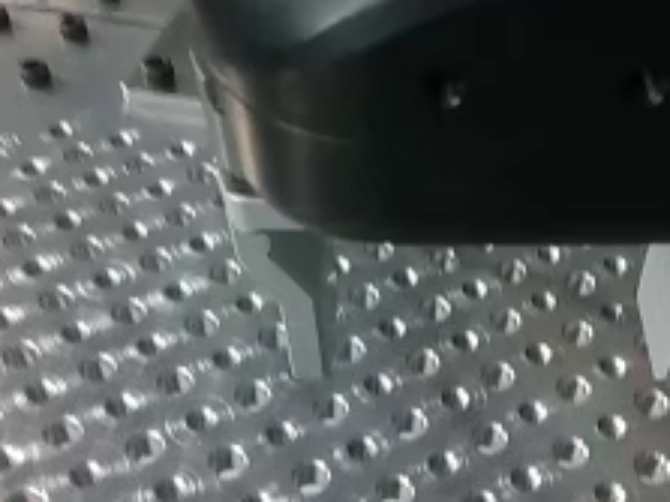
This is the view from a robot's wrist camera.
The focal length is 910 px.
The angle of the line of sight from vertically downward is 47°.
